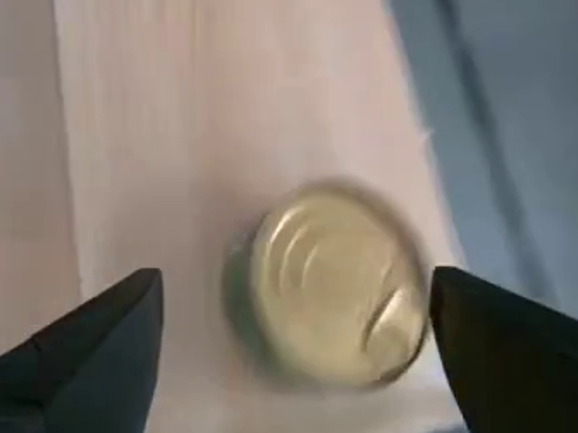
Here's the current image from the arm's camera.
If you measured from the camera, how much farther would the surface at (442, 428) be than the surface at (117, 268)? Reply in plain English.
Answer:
Estimated 2.0 in.
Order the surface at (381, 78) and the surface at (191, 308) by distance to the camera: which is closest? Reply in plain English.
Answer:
The surface at (191, 308), by the look of it.
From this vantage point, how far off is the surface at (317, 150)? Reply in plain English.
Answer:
Looks like 11.0 in.
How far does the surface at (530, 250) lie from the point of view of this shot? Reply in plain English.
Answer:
74.8 in.
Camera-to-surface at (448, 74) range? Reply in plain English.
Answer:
Roughly 76.8 in from the viewpoint.
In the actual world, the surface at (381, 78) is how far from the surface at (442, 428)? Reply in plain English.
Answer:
It comes to 7.2 in.
